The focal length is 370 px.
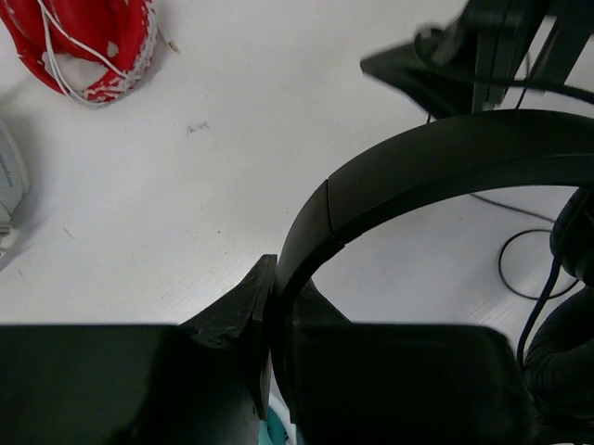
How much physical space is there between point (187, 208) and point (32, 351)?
1.181 feet

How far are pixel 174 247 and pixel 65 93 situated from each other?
0.625 feet

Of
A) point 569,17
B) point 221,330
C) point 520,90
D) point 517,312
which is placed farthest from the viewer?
point 520,90

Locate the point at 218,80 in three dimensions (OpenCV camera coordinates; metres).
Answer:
(-0.085, -0.158, 0.394)

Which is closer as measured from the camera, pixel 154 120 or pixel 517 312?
pixel 517 312

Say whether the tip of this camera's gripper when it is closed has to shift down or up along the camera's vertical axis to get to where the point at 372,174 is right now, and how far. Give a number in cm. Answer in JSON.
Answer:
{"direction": "up", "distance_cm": 2.8}

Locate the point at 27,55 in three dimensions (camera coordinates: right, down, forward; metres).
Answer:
(-0.276, -0.175, 0.370)

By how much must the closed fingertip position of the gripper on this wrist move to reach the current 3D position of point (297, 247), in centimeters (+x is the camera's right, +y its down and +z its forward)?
(0.6, -1.1, -6.0)

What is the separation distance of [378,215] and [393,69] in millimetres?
148

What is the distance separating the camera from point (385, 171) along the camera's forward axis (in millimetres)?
79

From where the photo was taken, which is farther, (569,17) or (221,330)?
(569,17)

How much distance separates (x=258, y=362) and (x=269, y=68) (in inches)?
14.66

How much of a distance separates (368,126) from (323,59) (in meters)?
0.09

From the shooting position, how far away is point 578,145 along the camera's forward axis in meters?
0.07

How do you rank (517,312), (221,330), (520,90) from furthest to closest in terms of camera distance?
1. (520,90)
2. (517,312)
3. (221,330)

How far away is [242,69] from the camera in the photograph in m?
0.40

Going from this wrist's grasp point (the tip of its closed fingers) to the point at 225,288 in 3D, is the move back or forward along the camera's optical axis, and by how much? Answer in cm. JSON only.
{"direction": "forward", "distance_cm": 21.9}

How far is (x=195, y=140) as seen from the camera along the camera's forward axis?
387mm

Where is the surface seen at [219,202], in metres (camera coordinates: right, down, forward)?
(-0.080, -0.024, 0.379)

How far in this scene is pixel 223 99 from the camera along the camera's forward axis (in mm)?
392

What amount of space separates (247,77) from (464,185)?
1.212 feet

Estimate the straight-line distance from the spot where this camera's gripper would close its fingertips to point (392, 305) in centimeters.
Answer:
24.2

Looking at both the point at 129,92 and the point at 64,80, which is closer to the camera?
the point at 64,80

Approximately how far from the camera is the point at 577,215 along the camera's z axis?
0.10 metres

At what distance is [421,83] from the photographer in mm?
191

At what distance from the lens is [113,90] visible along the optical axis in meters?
0.37

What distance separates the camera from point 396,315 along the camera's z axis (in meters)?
0.36
